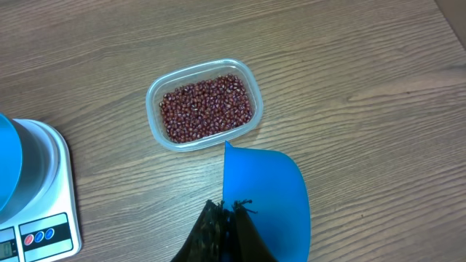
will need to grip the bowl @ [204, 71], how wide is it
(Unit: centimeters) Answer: 16.2 centimetres
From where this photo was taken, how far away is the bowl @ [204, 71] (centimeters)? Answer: 35.6 centimetres
